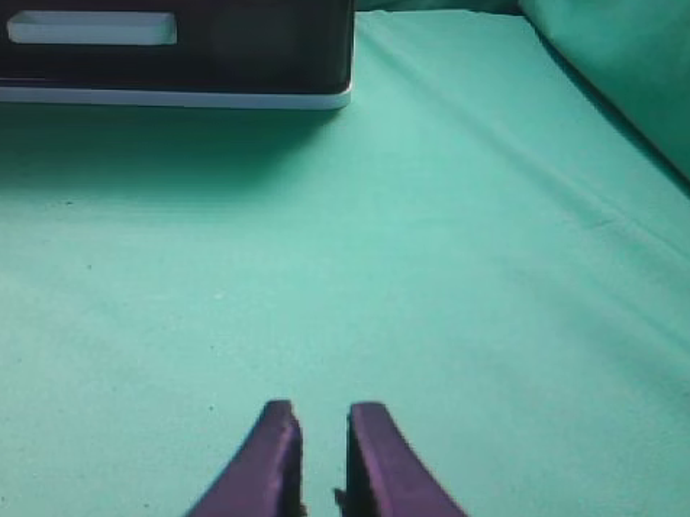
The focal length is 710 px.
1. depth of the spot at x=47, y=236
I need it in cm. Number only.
38.1
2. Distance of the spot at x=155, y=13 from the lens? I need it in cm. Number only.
46.0
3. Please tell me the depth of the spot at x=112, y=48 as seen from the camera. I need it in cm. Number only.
47.6
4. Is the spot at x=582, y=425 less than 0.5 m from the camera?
Yes.
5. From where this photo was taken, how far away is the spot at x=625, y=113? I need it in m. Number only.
0.499
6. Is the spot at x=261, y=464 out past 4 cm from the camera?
Yes.
